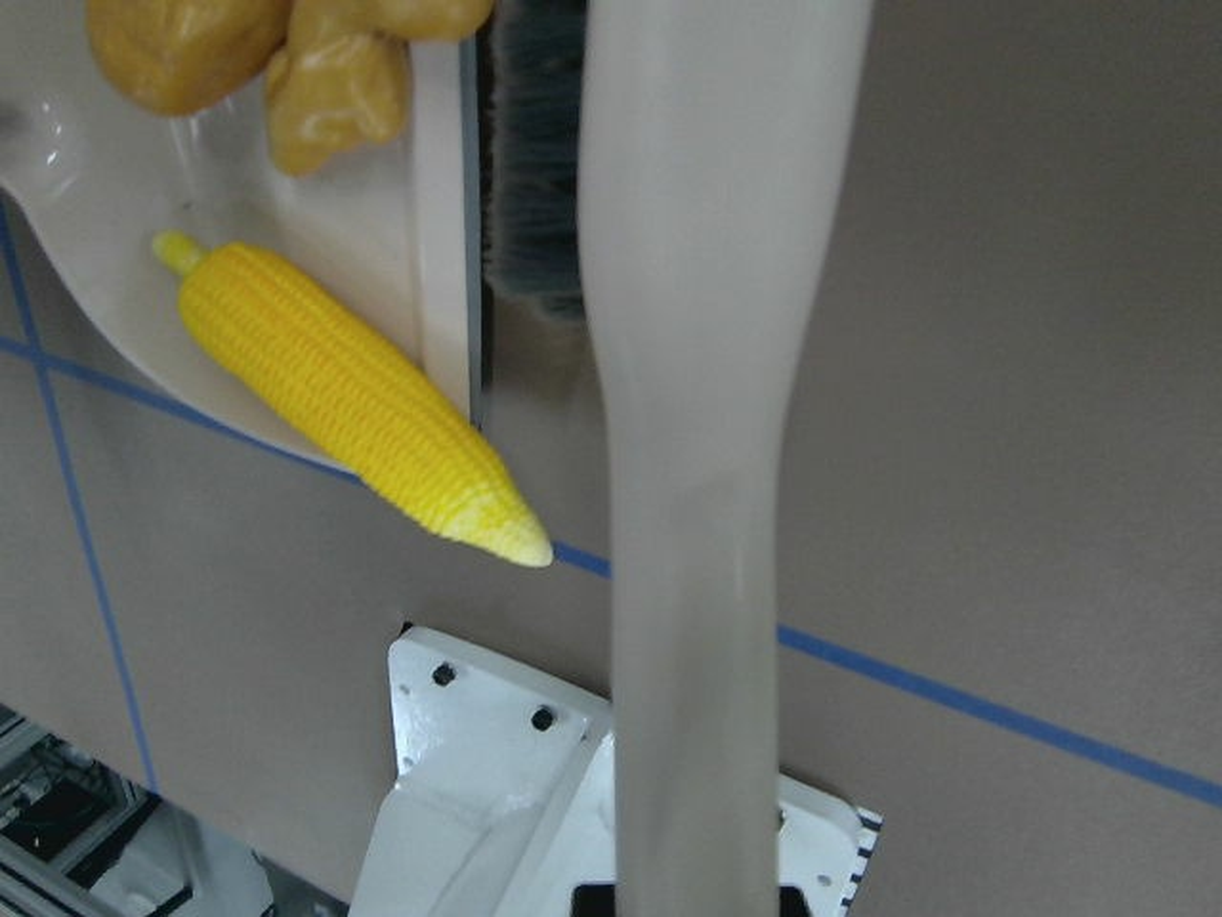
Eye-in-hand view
The corn at (329, 373) width?
[A] 175 millimetres [B] 335 millimetres [C] 91 millimetres [D] 47 millimetres
Answer: [D]
If I'm looking through this camera, how far away is the corn at (329, 373)?
[A] 155 millimetres [B] 340 millimetres [C] 71 millimetres [D] 743 millimetres
Answer: [B]
